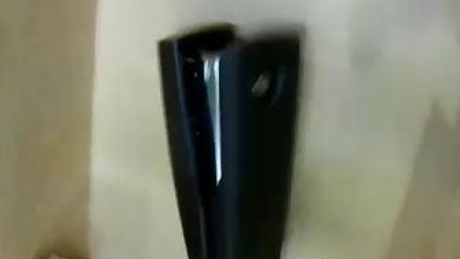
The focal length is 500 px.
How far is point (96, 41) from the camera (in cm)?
24.3
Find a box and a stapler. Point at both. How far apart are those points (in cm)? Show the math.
Box: at (33, 70), depth ≈ 21.2 cm
Stapler: at (230, 167), depth ≈ 19.8 cm
Difference in the image plane ≈ 9.5 cm
Depth difference = 21.2 − 19.8 = 1.4 cm
Distance = √(difference in the image plane² + depth difference²) = √(9.5² + 1.4²) = 9.6 cm
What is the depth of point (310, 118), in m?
0.210
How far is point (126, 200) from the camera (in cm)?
27.6
